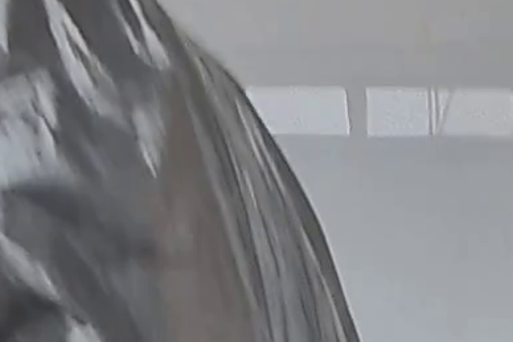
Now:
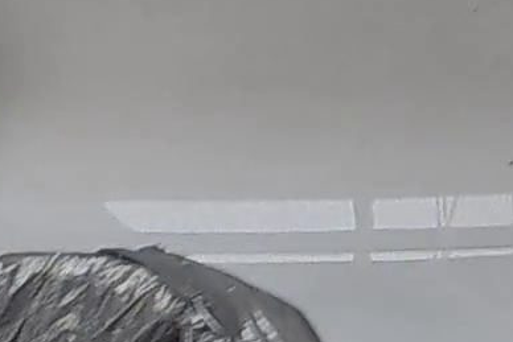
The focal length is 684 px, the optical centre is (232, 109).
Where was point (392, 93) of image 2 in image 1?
out of view
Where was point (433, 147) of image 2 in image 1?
out of view
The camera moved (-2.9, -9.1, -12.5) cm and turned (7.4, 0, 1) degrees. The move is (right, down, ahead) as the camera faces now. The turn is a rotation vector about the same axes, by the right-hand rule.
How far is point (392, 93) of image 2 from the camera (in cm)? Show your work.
Same point in image 1: out of view, so can't triangulate
Estimated depth ≈ 56.2 cm
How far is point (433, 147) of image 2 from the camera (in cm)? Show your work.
Same point in image 1: out of view, so can't triangulate
Estimated depth ≈ 53.0 cm
